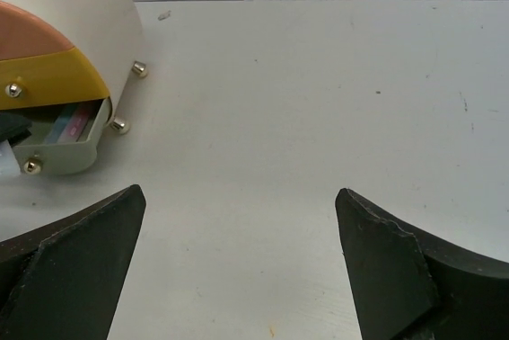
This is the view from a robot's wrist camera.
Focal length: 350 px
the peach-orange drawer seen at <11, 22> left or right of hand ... left
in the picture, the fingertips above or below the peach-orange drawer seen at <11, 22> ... below
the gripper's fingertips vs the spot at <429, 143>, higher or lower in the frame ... lower
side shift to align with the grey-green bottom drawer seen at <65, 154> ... left by 0.245 meters
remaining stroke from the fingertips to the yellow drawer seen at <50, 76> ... 0.273 meters
